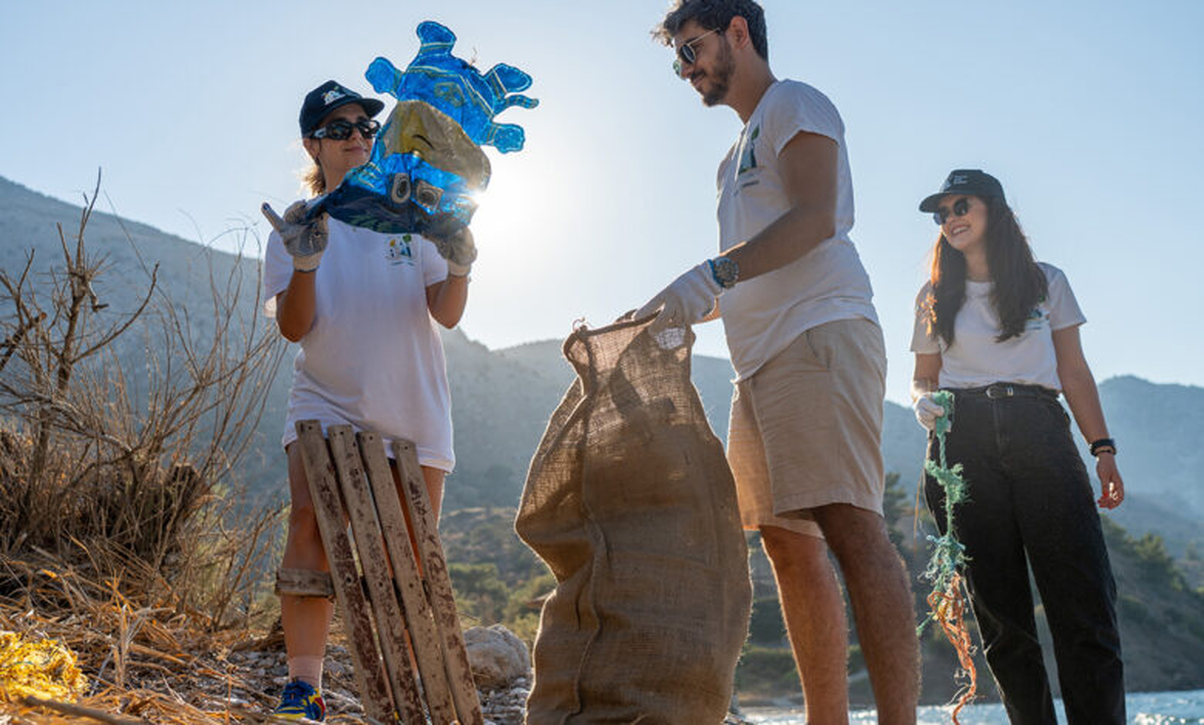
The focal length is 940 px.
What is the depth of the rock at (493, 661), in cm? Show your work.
Edge pixels: (467, 657), (530, 657)
Actual size ~ 23.7 cm
Apparent size = 530 - 467 = 63 px
Distance from the camera = focal length * actual size / apparent size = 940 * 23.7 / 63 = 353.6 cm
